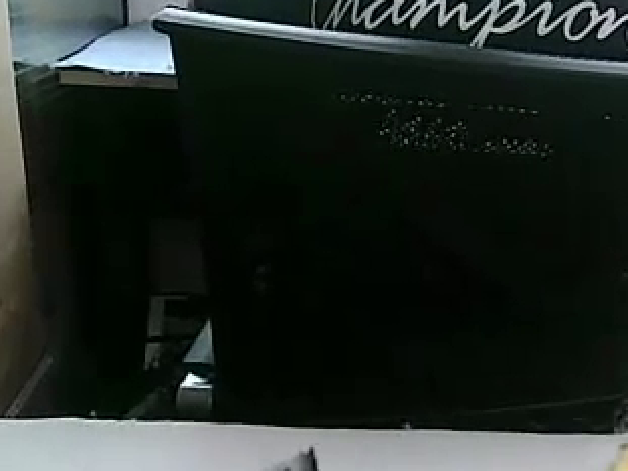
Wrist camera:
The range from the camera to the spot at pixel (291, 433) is 44.9 cm.
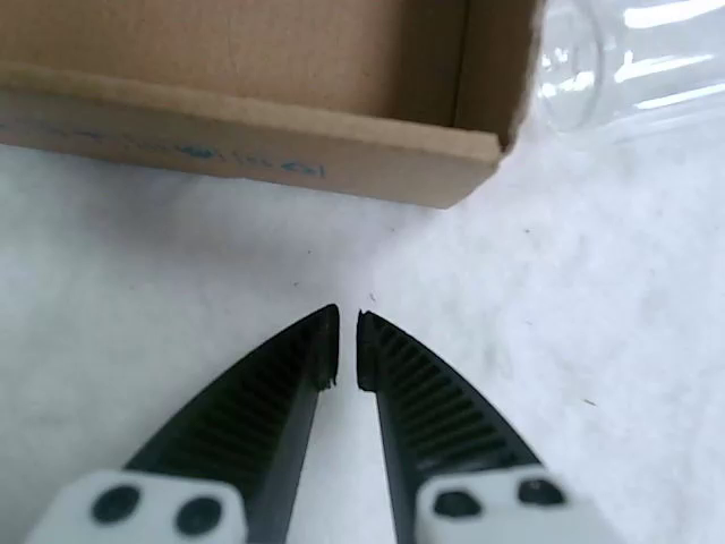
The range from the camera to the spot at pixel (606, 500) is 16.3 cm.
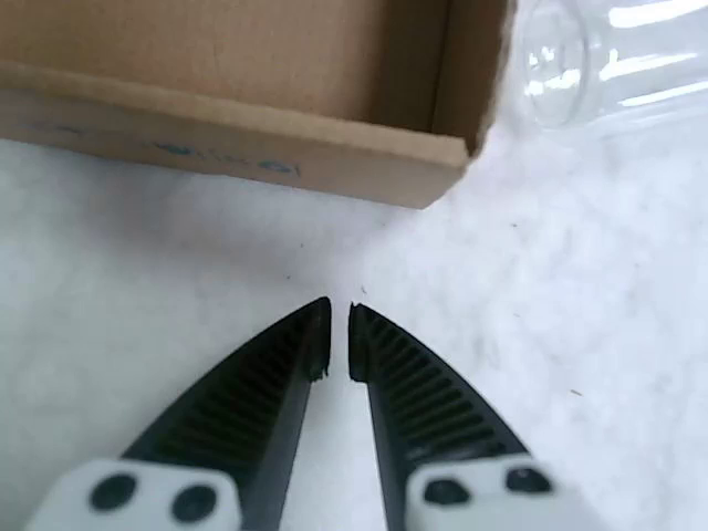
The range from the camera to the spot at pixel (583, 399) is 16.4 cm.
